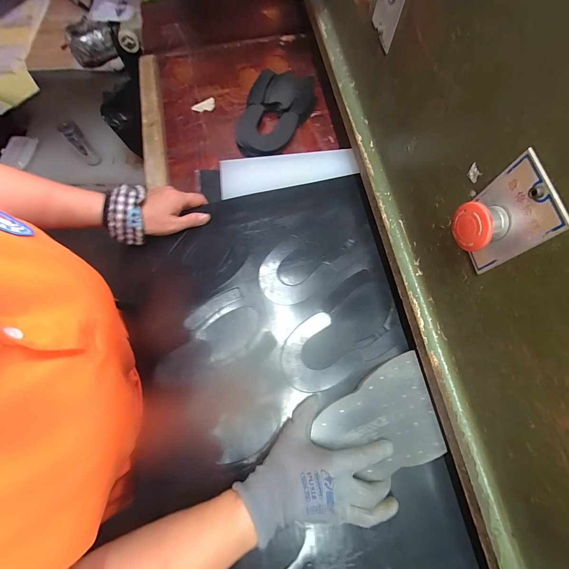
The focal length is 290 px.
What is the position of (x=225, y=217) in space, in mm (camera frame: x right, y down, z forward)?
(-92, -105, 454)

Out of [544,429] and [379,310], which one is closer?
[544,429]

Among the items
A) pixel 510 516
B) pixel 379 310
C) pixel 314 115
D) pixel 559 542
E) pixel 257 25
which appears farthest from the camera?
pixel 257 25

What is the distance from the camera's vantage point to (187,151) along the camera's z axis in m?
0.54

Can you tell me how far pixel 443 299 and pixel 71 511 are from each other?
37.7 centimetres

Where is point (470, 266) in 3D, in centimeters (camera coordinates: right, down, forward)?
(17.8, -1.8, 27.9)

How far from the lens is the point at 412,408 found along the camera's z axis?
35.4 cm

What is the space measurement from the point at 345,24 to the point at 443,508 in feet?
2.26

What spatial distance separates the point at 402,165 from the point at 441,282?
8.88 inches

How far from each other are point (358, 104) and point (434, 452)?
490mm

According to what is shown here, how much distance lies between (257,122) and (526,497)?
2.087 ft

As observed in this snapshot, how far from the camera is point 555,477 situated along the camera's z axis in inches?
8.87

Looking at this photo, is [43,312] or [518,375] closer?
[43,312]

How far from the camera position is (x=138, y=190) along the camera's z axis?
42.3cm

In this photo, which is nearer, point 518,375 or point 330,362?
point 518,375

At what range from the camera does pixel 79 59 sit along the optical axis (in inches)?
27.04

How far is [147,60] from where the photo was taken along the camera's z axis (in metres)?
0.58

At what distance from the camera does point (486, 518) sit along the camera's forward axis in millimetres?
291

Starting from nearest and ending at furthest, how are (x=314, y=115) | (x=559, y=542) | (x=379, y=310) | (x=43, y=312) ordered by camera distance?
(x=43, y=312)
(x=559, y=542)
(x=379, y=310)
(x=314, y=115)

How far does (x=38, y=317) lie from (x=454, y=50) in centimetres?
39.5

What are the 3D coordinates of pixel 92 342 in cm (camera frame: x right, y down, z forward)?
(-15.9, 4.8, 24.2)

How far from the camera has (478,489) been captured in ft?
0.98

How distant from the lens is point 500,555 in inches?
11.08
